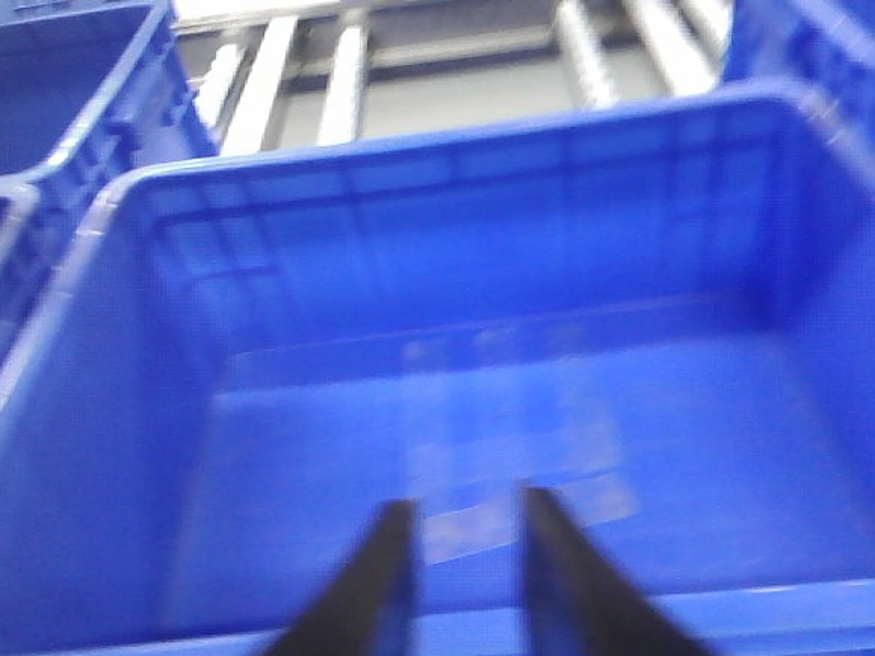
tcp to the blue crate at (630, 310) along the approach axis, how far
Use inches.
15.9 inches.
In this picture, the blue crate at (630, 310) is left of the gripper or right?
Right.
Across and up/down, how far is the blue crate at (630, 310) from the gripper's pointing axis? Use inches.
Right: 4.9 inches; down: 3.5 inches.
